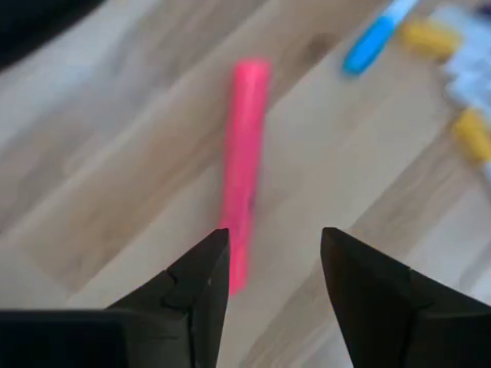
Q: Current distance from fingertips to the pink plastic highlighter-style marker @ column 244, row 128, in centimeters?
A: 7.4
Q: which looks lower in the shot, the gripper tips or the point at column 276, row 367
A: the point at column 276, row 367
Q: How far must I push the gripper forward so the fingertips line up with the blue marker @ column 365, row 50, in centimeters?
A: 10.1
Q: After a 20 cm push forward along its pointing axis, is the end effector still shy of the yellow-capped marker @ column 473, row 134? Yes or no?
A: no
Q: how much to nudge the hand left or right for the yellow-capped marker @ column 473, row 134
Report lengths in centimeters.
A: 13.5 right
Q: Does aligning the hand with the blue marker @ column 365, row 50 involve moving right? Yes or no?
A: yes
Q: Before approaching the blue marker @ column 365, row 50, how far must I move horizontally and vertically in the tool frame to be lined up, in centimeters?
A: 5.4 right and 6.4 up
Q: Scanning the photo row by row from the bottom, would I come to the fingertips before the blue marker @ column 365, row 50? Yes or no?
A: yes
